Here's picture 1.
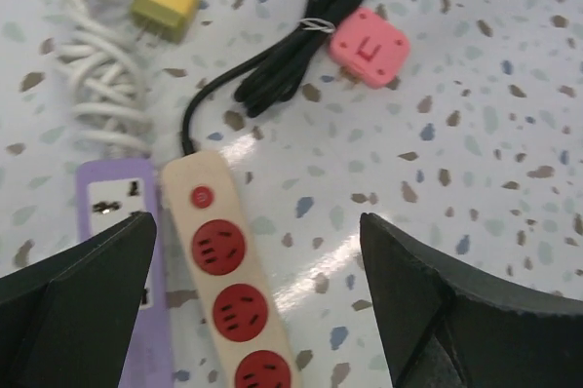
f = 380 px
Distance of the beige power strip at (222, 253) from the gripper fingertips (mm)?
115
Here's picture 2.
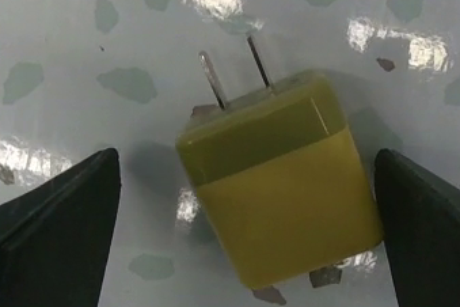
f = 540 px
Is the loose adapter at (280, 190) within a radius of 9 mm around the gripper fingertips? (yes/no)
No
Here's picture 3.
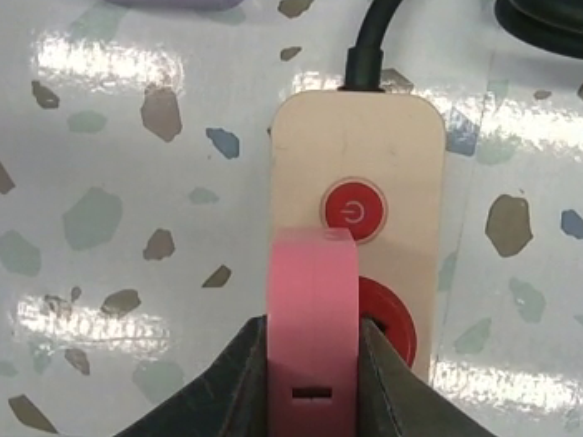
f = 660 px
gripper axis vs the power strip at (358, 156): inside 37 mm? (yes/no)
Yes
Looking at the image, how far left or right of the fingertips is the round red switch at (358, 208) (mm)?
12 to the right
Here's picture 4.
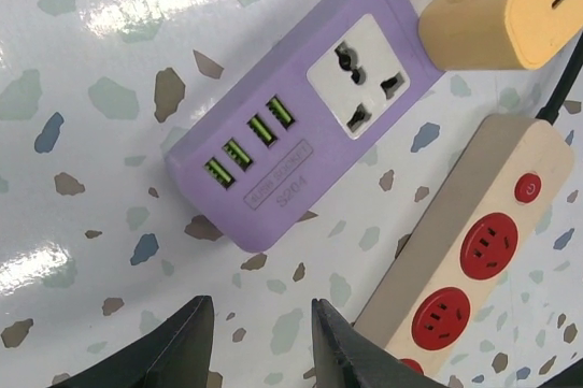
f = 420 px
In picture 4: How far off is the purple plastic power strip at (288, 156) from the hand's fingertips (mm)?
55
